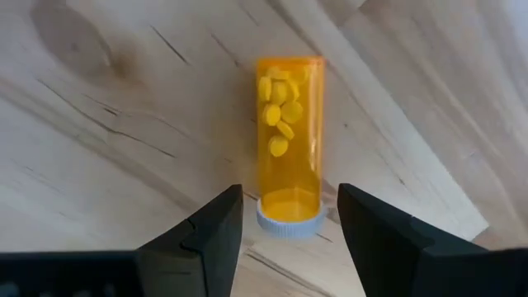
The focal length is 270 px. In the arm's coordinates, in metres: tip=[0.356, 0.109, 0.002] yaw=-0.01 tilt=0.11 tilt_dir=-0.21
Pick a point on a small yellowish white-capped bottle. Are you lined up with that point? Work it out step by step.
Small yellowish white-capped bottle: at (290, 213)
Spot straight below the gripper: (294, 194)
Offset right in the image ≈ -0.002 m
Offset up in the image ≈ -0.004 m
Image right, in the arm's axes = (cos(yaw), sin(yaw)) = (cos(-0.01), sin(-0.01)) = (1.000, -0.010)
Image up, in the arm's axes = (-sin(yaw), cos(yaw)) = (0.010, 1.000)
Move = offset right × image right + offset up × image up = -0.002 × (1.000, -0.010) + (-0.004) × (0.010, 1.000) = (-0.002, -0.004) m
Goal = tip + move = (0.356, 0.109) + (-0.002, -0.004) = (0.354, 0.105) m
Distance to move = √((-0.002)² + (-0.004)²) = 0.004 m
Lined up (within 0.02 m)? 0.004 < 0.02, so yes
